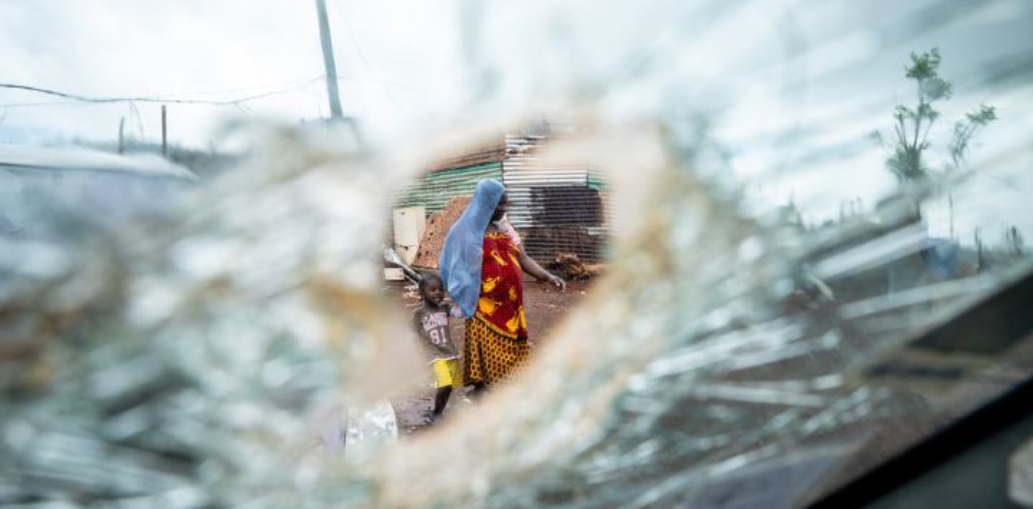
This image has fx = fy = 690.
### Can you see whether the blue headscarf @ (x=469, y=247) or the spot at (x=683, y=405) is farther from the camera? Tell me briefly.
The blue headscarf @ (x=469, y=247) lies farther out.

### i need the depth for the spot at (x=802, y=380)
Tell me briefly.
Roughly 2.47 meters.

### What's the depth of the spot at (x=240, y=232) in this frame? Tell me briefly.
Estimated at 2.29 meters.

### distance from the spot at (x=776, y=379) to the blue headscarf @ (x=469, y=247)? Tell me briefly.
Somewhere around 2.73 meters.

### Depth estimate for the spot at (x=776, y=379), please. Tell me briefly.
The camera is 2.47 meters from the spot at (x=776, y=379).

### Can you estimate how far the spot at (x=240, y=232) is from the spot at (x=802, y=380)? Tell me briefly.
Looks like 2.02 meters.

